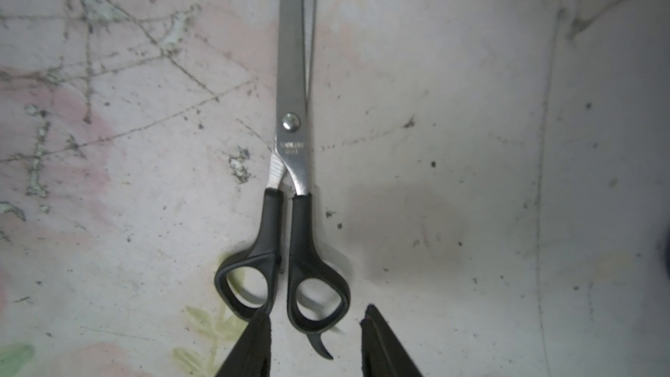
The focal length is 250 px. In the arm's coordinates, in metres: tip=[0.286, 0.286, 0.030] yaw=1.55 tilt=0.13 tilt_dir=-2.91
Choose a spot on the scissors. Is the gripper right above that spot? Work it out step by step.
Scissors: at (259, 257)
Where the gripper would land: (316, 287)
Offset right in the picture ~ -0.023 m
Offset up in the picture ~ 0.018 m
Picture right, in the arm's axes = (cos(yaw), sin(yaw)) = (cos(1.55), sin(1.55)) = (0.021, 1.000)
Picture up, in the arm's axes = (-sin(yaw), cos(yaw)) = (-1.000, 0.021)
Move = offset right * picture right + offset up * picture up = -0.023 * (0.021, 1.000) + 0.018 * (-1.000, 0.021) = (-0.018, -0.023) m
Goal = tip + move = (0.286, 0.286) + (-0.018, -0.023) = (0.268, 0.263) m
Length of the move = sqrt((-0.018)**2 + (-0.023)**2) = 0.029 m
Lined up (within 0.02 m)? 0.029 >= 0.02, so no
